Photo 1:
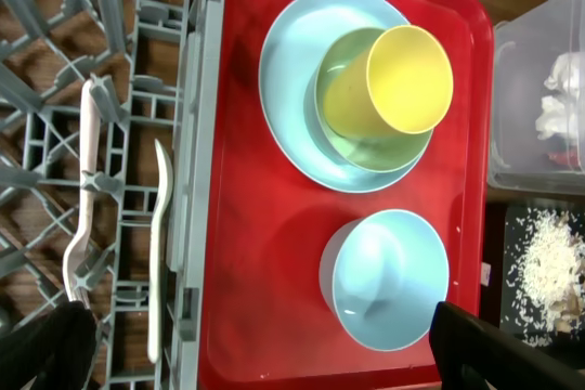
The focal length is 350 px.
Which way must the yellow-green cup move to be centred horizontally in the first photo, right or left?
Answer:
Left
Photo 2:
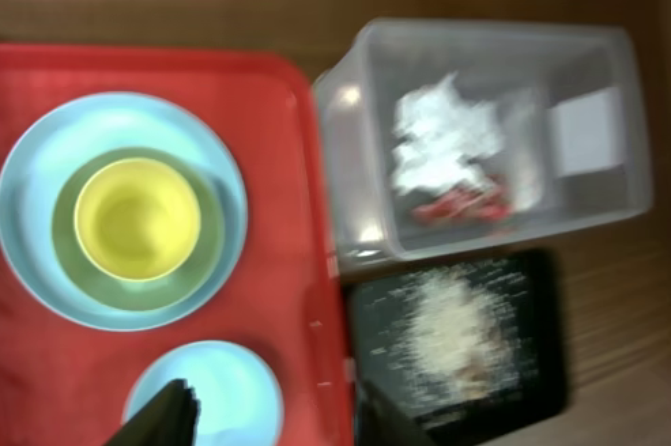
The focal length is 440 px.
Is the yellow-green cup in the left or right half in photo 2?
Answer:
Left
